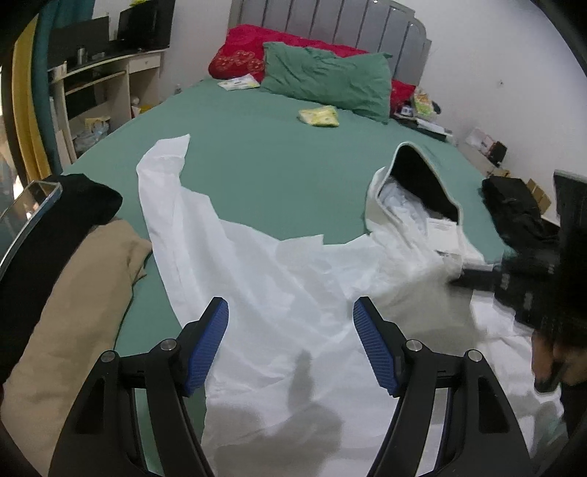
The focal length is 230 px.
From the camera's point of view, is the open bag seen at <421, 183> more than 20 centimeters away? Yes
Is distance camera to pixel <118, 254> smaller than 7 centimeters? No
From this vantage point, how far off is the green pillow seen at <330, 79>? About 79.8 centimeters from the camera.
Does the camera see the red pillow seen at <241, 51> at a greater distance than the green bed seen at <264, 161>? Yes
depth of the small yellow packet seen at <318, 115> Looks like 60.4 centimeters.
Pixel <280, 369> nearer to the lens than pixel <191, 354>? No
